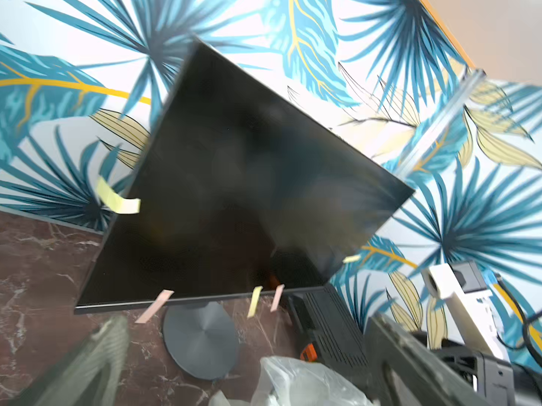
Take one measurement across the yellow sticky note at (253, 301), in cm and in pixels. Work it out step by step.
Real span ≈ 7.3 cm
Edges: (249, 317), (258, 286)
Span in the image = √((258 − 249)² + (317 − 286)²) = 32 px
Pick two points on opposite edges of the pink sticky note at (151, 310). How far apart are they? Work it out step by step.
Real span ≈ 7.4 cm
Edges: (140, 323), (169, 290)
Span in the image = √((169 − 140)² + (323 − 290)²) = 44 px
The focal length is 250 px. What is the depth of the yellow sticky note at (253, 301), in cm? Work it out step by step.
Depth = focal length × real span / span in the image = 250 × 7.3 / 32 = 57.0 cm
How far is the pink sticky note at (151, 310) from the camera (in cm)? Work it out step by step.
Depth = focal length × real span / span in the image = 250 × 7.4 / 44 = 42.0 cm
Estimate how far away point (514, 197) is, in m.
0.67
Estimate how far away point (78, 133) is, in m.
0.60
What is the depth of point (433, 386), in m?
0.06
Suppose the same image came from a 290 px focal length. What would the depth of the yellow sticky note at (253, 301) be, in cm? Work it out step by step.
Depth = focal length × real span / span in the image = 290 × 7.3 / 32 = 66.2 cm
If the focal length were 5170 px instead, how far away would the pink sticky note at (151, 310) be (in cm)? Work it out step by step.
Depth = focal length × real span / span in the image = 5170 × 7.4 / 44 = 869.5 cm
